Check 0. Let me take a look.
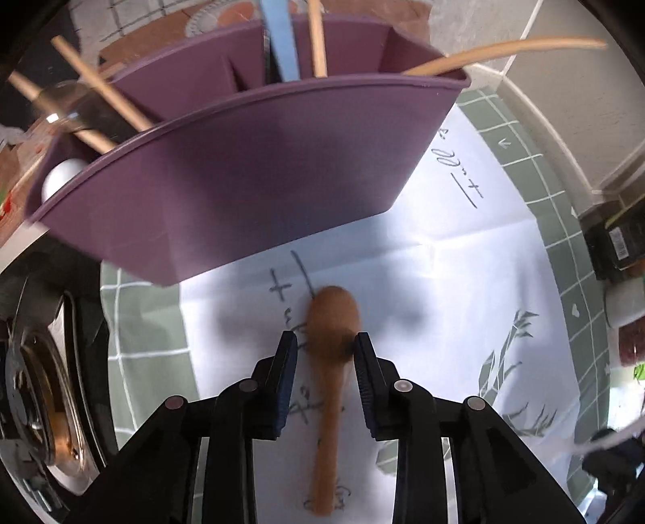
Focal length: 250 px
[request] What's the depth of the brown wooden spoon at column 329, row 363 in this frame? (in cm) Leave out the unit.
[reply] 12.5
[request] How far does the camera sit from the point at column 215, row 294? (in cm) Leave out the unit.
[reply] 13.8
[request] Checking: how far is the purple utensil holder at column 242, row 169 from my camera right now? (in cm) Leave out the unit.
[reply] 7.7
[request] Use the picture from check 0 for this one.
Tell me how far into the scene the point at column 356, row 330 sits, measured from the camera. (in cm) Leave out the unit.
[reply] 13.1
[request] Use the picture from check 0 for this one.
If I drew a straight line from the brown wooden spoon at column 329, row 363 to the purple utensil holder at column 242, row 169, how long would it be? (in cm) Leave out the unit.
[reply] 10.1
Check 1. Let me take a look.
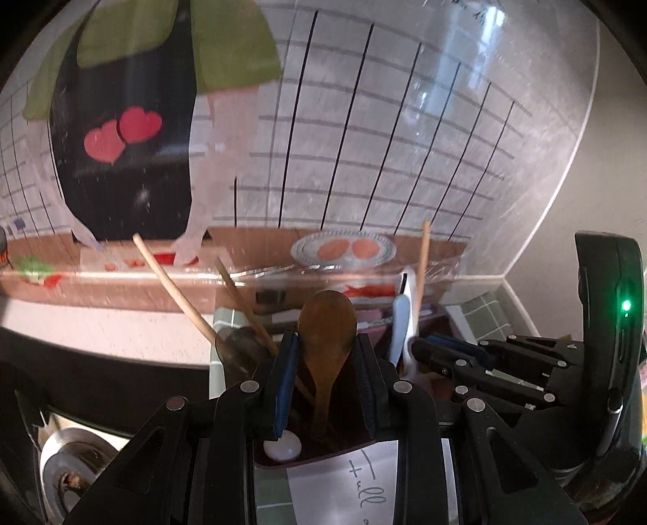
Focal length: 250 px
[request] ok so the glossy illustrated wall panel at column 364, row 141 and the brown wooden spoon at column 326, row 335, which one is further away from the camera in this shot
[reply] glossy illustrated wall panel
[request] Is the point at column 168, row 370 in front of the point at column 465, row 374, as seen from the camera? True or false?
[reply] false
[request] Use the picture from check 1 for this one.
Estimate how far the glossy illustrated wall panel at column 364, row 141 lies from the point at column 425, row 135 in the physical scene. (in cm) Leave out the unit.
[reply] 5.7
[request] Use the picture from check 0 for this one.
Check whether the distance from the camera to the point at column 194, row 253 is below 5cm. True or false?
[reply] false
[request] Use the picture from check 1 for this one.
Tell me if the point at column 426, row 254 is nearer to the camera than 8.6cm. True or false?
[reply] false
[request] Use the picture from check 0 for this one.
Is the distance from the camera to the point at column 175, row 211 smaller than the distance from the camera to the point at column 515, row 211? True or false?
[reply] true
